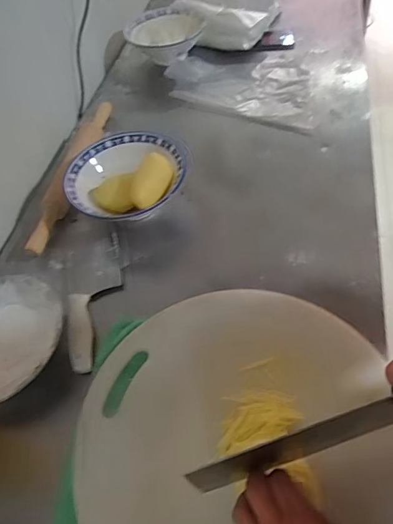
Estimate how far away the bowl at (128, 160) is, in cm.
65.9
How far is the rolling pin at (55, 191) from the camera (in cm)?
74.6
